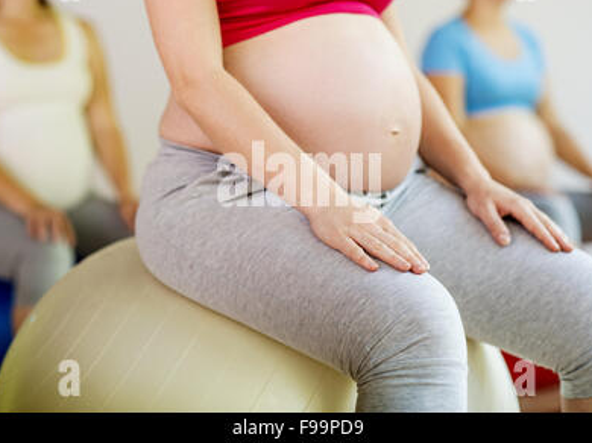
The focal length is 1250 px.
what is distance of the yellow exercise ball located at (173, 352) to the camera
5ft

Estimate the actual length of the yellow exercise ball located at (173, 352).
2ft

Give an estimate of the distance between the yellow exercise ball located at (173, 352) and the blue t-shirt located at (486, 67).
5ft

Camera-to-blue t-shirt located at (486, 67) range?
10ft

